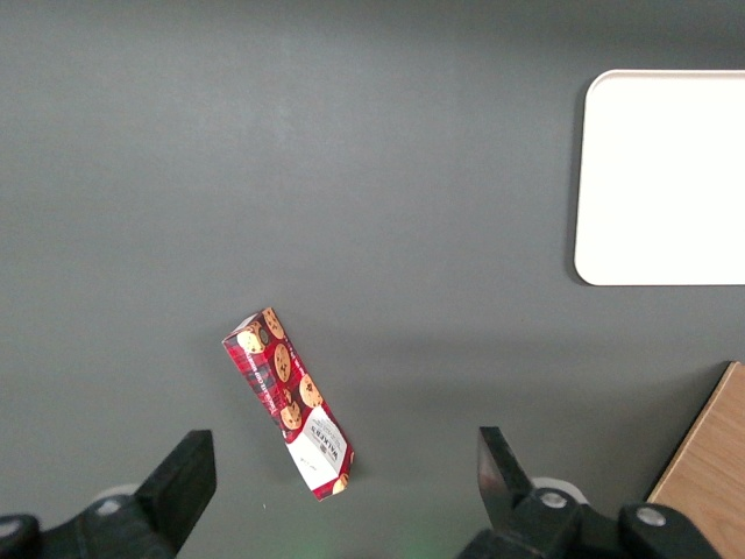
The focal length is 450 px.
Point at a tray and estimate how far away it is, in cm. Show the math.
Location: (664, 175)
Edges: (658, 70), (658, 285)
Size in the image = 285 - 70 = 215 px
Actual size ≈ 26.9 cm
Depth = focal length × actual size / size in the image = 450 × 26.9 / 215 = 56.3 cm
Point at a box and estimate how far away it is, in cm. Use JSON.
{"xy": [289, 402], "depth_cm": 55.2}
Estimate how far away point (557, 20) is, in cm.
53.6
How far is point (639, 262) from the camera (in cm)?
59.1
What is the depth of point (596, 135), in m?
0.56
